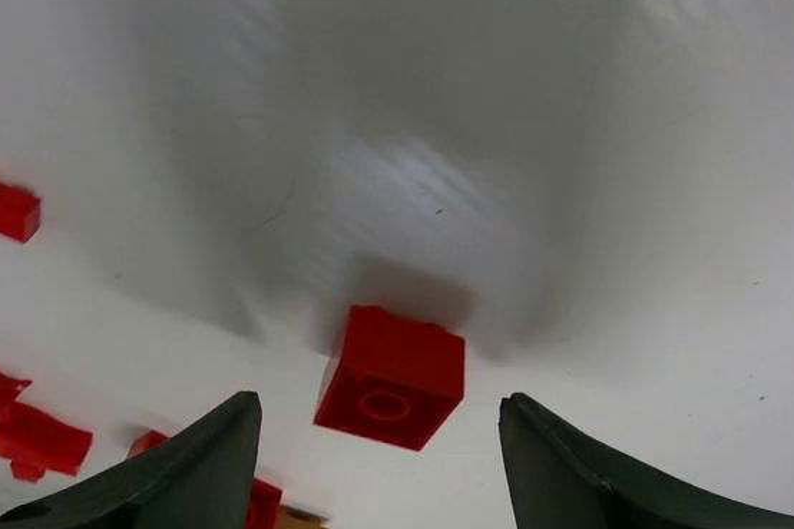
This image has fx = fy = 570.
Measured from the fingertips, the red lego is 1.7 centimeters away.
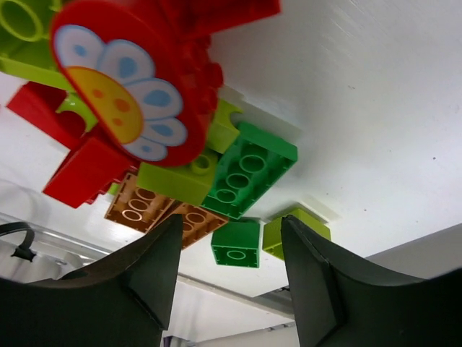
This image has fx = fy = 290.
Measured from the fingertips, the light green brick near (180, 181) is 3.8 centimeters away.
